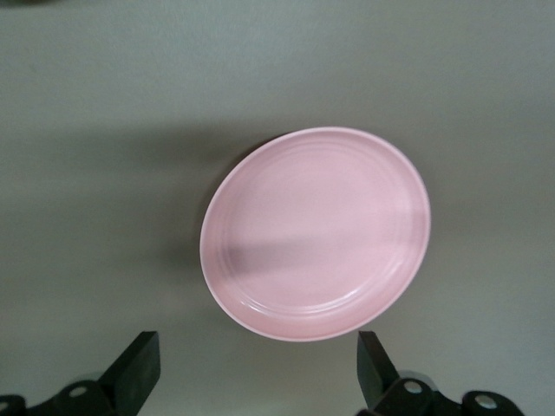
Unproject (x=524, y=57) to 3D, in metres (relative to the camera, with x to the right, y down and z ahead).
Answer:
(0.206, -0.130, 0.281)

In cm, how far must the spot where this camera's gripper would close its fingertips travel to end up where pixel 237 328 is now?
16.7

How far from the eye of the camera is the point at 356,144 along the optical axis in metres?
0.265

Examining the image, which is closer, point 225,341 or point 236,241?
point 236,241

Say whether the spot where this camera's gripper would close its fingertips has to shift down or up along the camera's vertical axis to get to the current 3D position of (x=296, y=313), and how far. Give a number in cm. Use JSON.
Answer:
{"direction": "down", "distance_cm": 3.3}

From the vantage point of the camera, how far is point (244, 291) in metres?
0.297

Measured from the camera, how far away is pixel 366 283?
32.1cm

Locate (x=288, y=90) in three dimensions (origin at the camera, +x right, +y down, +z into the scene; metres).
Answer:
(0.006, -0.092, 0.253)

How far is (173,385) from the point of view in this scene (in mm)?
329

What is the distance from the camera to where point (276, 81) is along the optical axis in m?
0.249

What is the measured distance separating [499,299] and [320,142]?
0.945 ft

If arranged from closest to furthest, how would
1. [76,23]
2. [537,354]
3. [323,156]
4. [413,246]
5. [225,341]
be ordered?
[76,23]
[323,156]
[413,246]
[225,341]
[537,354]

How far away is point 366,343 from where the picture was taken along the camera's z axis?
0.440 feet

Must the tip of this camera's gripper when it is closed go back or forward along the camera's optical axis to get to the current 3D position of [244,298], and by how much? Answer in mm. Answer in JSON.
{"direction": "forward", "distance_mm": 133}

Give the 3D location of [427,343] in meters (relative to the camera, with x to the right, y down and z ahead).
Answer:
(0.166, 0.149, 0.378)

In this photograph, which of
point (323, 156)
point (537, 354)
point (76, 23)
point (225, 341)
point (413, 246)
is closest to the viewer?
point (76, 23)

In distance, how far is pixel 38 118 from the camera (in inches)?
8.95

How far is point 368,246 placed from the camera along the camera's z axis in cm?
31.3

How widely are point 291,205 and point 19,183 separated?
0.665 ft

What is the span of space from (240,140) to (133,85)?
8.3cm

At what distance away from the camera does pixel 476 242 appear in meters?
0.341

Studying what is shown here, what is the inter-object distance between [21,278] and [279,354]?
23.7 cm

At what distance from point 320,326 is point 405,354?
5.16 inches

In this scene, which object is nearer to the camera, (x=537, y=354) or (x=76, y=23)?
(x=76, y=23)

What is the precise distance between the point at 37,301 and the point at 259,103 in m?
0.240

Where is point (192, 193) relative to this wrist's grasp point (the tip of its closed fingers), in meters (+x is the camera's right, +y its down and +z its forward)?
(-0.059, -0.077, 0.103)

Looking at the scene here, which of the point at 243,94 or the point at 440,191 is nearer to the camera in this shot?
the point at 243,94
